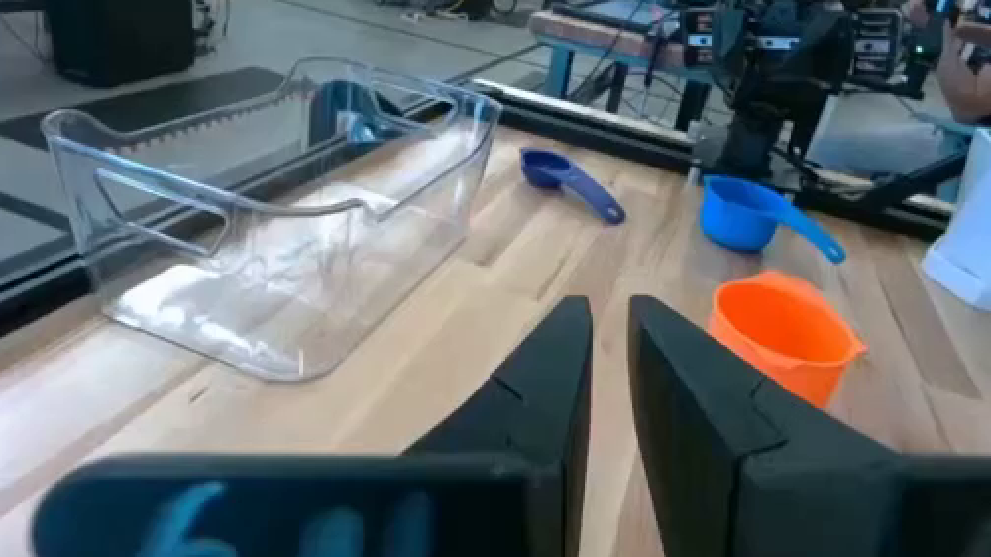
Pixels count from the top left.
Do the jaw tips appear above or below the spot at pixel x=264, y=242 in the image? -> In the image, the jaw tips are below the spot at pixel x=264, y=242.
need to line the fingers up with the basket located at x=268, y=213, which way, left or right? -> From what I can see, left.
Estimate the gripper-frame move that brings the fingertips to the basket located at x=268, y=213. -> In the tool frame, the offset from the fingertips to the basket located at x=268, y=213 is 13.7 cm to the left, 3.9 cm down and 16.7 cm forward.
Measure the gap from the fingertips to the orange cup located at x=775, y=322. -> Estimated at 33.4 cm.
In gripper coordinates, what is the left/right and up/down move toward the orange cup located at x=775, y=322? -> The gripper should go 13.0 cm to the right and 15.0 cm down.
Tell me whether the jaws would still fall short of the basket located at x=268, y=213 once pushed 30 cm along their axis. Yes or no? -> no
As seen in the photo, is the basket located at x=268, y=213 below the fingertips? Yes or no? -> No.
